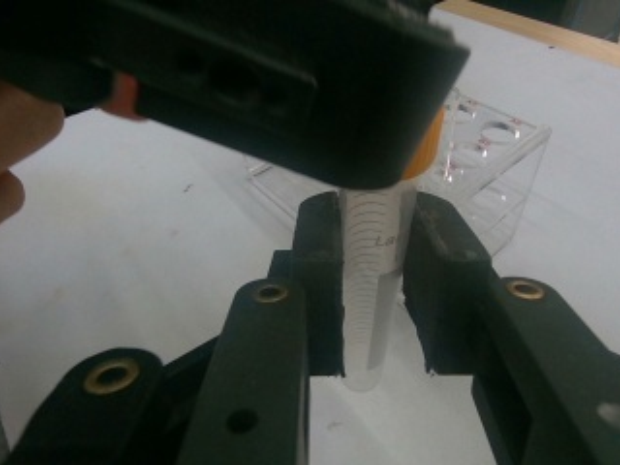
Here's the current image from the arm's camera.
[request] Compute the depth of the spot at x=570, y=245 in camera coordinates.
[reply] 22.4 centimetres
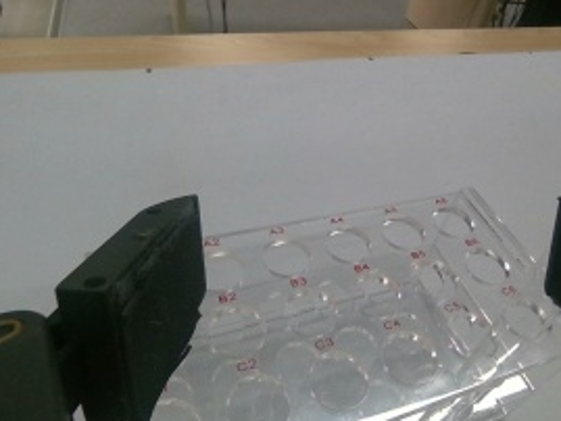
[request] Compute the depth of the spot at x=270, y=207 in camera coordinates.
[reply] 27.9 centimetres
